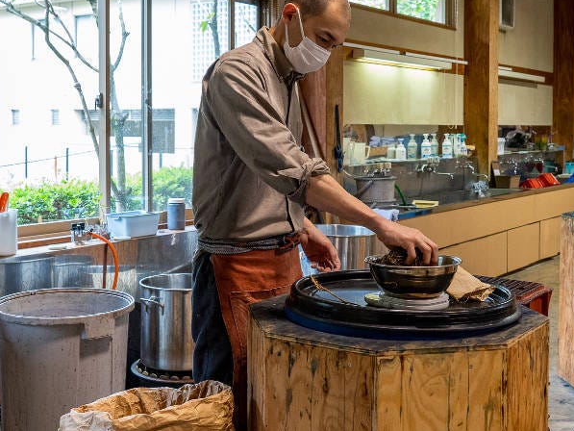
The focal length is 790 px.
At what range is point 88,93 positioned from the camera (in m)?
4.08

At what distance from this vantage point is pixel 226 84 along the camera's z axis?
7.10ft

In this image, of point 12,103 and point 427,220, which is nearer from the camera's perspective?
point 12,103

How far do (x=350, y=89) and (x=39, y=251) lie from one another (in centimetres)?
299

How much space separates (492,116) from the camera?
772 centimetres

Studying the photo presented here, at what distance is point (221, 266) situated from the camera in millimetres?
2360

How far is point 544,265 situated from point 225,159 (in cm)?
634

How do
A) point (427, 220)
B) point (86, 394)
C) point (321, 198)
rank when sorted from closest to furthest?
point (321, 198)
point (86, 394)
point (427, 220)

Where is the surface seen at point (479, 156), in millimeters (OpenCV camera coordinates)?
(1915, -589, 7829)

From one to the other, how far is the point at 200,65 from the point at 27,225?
58.0 inches

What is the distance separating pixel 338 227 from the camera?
4.94 meters

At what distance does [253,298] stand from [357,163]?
3.75 meters

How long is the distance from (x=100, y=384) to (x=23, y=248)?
3.07 feet

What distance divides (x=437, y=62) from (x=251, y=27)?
250 centimetres

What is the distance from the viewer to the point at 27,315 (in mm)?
3283

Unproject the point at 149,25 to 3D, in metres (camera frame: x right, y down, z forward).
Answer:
(-0.76, -1.04, 4.34)

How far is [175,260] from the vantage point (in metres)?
4.41

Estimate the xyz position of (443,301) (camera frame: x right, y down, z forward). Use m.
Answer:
(0.40, 0.22, 2.00)

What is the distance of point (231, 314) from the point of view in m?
2.36

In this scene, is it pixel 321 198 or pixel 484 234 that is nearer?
pixel 321 198

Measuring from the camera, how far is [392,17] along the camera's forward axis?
6383 mm

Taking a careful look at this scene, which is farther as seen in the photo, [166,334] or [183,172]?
[183,172]

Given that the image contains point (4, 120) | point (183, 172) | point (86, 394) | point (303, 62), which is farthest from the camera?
point (183, 172)
